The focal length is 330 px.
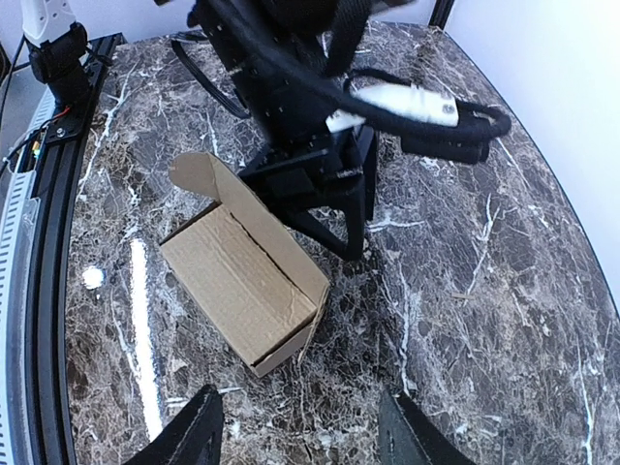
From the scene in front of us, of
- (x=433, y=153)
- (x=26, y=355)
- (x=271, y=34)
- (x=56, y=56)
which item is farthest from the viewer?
(x=56, y=56)

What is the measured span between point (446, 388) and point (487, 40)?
2.152 feet

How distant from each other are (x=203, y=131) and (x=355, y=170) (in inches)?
11.35

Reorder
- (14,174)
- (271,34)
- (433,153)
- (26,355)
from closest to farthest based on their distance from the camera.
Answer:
(271,34), (433,153), (26,355), (14,174)

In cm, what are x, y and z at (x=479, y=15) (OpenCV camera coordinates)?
(38.1, -46.6, 53.3)

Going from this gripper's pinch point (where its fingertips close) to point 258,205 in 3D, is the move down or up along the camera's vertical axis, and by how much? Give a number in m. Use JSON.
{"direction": "up", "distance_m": 0.067}

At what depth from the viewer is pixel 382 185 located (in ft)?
1.274

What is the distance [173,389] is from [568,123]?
0.661 metres

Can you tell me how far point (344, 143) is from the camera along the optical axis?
17.9cm

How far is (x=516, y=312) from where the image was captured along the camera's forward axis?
324 millimetres

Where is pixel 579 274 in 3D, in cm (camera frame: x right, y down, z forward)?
(39.4, 5.8, 35.2)

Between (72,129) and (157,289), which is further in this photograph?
(72,129)

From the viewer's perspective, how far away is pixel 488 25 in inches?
20.33

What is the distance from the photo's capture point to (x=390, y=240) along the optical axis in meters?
0.354

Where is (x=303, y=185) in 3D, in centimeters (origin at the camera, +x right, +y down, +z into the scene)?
(0.2, -2.7, 18.6)

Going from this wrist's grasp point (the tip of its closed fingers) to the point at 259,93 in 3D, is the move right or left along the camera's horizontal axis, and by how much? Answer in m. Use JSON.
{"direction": "left", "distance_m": 0.024}

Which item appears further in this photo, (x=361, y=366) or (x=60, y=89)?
(x=60, y=89)

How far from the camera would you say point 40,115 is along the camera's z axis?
41.3 centimetres

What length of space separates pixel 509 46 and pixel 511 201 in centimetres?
34.6

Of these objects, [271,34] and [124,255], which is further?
[124,255]

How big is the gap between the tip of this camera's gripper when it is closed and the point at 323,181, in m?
0.125

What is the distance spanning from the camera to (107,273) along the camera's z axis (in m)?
0.311

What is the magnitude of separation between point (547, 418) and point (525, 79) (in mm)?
552

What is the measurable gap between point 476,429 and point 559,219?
0.330m

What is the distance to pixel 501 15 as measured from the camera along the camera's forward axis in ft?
1.553

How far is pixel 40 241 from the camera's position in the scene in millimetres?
317

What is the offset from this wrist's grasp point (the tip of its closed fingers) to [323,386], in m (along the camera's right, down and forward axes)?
(0.020, 0.087, 0.187)
